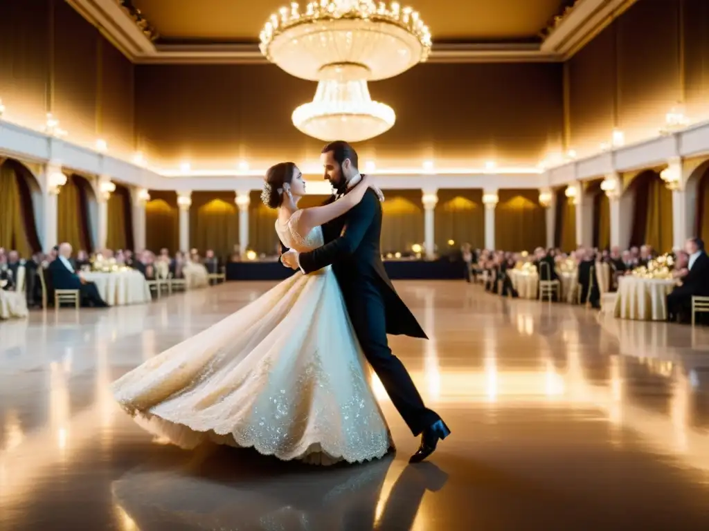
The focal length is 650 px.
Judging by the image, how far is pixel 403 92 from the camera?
21.9 metres

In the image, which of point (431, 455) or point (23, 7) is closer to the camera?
point (431, 455)

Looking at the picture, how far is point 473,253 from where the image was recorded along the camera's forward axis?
21219mm

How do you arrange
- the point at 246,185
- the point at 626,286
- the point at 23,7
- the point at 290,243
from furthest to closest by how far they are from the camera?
1. the point at 246,185
2. the point at 23,7
3. the point at 626,286
4. the point at 290,243

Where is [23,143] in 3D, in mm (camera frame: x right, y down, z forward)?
(-6506, -2400, 12836)

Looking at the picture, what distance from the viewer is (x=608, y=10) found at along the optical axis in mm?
17094

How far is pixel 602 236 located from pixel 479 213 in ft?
16.6

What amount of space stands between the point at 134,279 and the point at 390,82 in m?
12.5

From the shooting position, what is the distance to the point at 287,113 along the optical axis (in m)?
21.9

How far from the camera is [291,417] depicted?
2855mm

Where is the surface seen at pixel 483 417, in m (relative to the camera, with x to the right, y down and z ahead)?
(0.77, 0.90, 3.89)

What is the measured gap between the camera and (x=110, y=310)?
1126cm

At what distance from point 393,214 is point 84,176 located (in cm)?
1047

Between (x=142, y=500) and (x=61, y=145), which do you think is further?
(x=61, y=145)

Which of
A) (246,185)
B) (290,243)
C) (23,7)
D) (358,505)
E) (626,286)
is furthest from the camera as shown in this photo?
(246,185)

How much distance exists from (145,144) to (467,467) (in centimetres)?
2042

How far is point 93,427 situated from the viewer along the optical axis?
11.9 feet

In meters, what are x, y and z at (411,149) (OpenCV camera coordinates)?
(1.91, -3.88, 21.89)

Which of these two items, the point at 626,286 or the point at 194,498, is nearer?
the point at 194,498

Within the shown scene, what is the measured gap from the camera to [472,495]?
8.52 feet

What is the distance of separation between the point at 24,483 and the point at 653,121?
50.9ft

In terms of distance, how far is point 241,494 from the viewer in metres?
2.60

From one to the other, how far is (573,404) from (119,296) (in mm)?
9871
